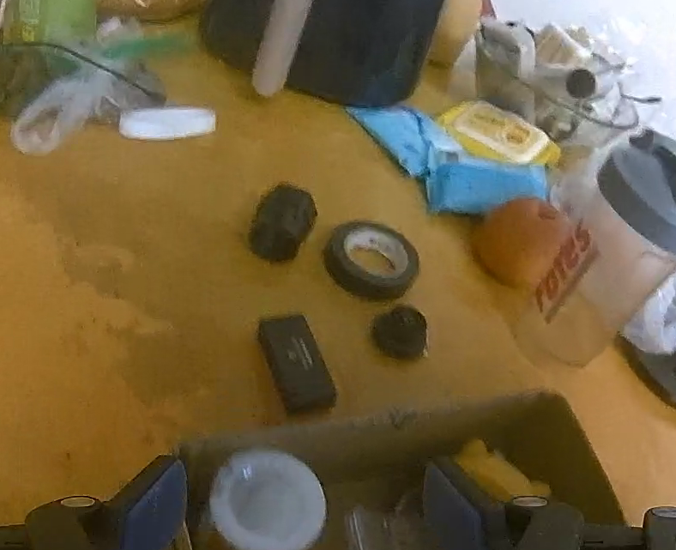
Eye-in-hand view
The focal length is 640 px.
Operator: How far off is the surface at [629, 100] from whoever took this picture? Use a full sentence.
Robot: The z-distance from the camera to the surface at [629, 100] is 720mm.
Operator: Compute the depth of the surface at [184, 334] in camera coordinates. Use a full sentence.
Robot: Relative to the camera, the surface at [184, 334] sits at a depth of 406mm.
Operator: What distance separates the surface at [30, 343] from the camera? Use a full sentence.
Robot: Measured from the camera, the surface at [30, 343] is 365mm away.
